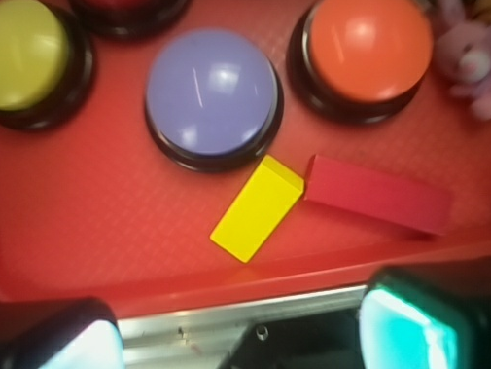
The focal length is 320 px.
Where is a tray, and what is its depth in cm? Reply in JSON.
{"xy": [77, 209], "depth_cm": 20.6}
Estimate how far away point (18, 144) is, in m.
0.207
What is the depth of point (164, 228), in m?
0.206
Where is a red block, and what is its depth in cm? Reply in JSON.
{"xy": [403, 202], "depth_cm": 19.2}
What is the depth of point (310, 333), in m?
0.181
